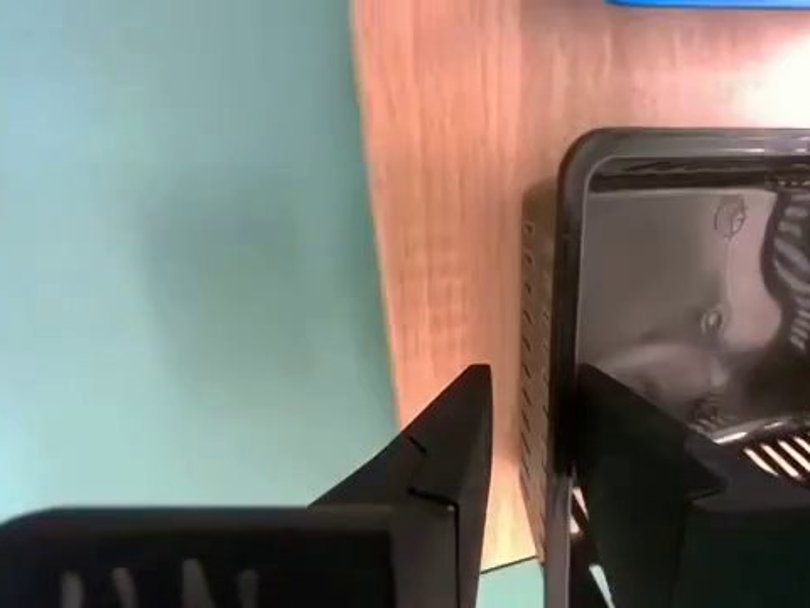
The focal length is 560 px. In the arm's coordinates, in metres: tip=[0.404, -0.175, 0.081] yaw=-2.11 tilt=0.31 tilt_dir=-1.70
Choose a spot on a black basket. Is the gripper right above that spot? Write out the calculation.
Black basket: pixel (748, 321)
Where the gripper would land: (480, 330)
Error right in the image ≈ 0.090 m
Error up in the image ≈ -0.004 m
Image right, in the arm's axes = (cos(yaw), sin(yaw)) = (cos(-2.11), sin(-2.11)) = (-0.513, -0.858)
Image up, in the arm's axes = (-sin(yaw), cos(yaw)) = (0.858, -0.513)
Move = error right · image right + error up · image up = 0.090 · (-0.513, -0.858) + (-0.004) · (0.858, -0.513) = (-0.050, -0.075) m
Target = tip + move = (0.404, -0.175) + (-0.050, -0.075) = (0.354, -0.250) m
Length of the move = √((-0.050)² + (-0.075)²) = 0.090 m
Lined up (within 0.02 m)? 0.090 ≥ 0.02, so no
